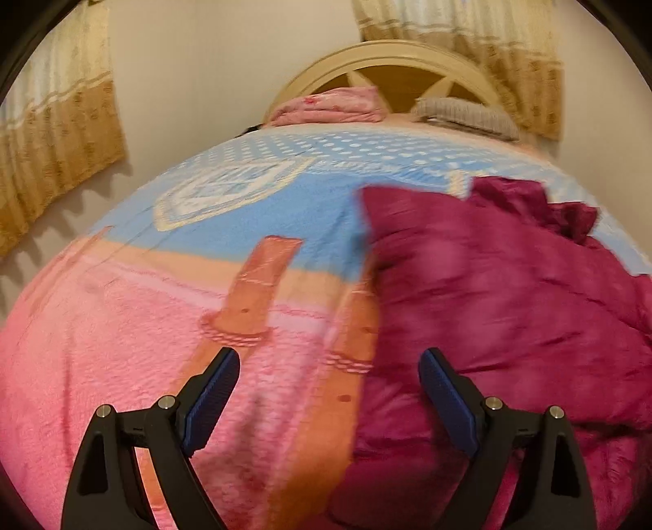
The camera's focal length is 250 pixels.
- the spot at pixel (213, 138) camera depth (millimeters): 1710
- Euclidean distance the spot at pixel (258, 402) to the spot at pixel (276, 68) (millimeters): 2004
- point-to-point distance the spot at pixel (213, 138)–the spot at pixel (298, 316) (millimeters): 2169
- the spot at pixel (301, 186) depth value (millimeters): 381
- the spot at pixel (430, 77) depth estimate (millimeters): 1057
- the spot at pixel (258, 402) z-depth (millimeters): 141
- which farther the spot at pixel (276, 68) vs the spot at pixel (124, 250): spot at pixel (276, 68)
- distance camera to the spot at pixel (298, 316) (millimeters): 192
